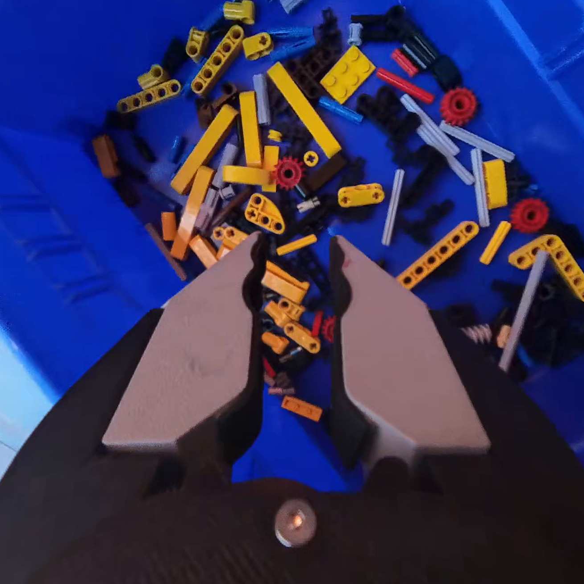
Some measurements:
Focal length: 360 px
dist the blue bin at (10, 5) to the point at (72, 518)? 0.170 metres
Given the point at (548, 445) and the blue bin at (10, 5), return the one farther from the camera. the blue bin at (10, 5)
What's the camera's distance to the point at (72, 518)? 0.057 metres
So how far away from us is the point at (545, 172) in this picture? 0.161 metres
